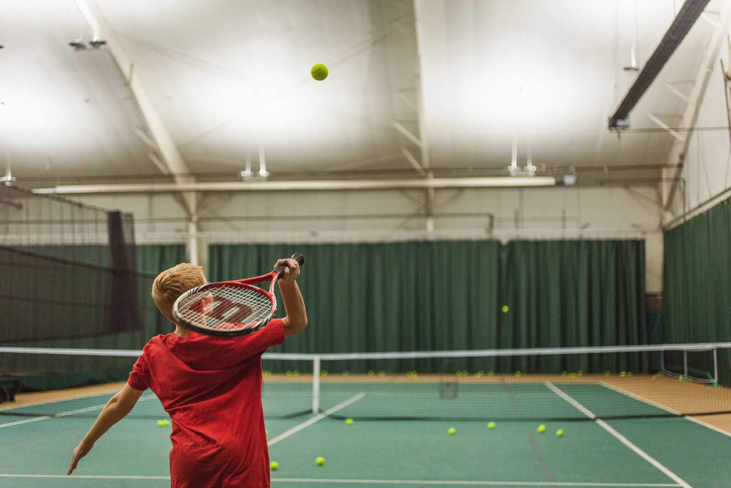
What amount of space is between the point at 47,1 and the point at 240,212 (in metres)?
12.9

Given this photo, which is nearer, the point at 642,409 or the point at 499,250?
the point at 642,409

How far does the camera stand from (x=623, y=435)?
681cm

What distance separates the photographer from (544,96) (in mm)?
12688

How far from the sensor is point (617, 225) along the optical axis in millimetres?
15820

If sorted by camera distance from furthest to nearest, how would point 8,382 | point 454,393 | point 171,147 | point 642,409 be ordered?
point 171,147 > point 454,393 > point 642,409 > point 8,382

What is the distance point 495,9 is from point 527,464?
7830mm

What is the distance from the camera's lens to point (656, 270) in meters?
15.9

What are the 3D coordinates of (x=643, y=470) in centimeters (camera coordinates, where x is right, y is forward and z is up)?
(223, 518, -181)

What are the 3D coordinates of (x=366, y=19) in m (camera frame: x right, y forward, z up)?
(0.01, 11.30, 3.92)

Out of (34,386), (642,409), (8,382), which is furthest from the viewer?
(642,409)

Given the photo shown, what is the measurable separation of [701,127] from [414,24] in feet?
18.2

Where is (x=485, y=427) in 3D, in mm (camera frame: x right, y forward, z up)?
(1398, 7547, -2136)

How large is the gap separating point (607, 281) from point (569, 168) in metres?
3.04

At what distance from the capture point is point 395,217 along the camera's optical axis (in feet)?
53.9

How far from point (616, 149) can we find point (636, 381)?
5.11 meters

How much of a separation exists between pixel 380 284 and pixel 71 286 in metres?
7.87

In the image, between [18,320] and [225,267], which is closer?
[18,320]

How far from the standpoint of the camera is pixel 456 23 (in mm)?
11031

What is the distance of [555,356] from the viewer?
15.6 m

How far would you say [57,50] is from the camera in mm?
4434

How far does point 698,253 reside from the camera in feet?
41.4

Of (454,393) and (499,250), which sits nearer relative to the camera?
(454,393)
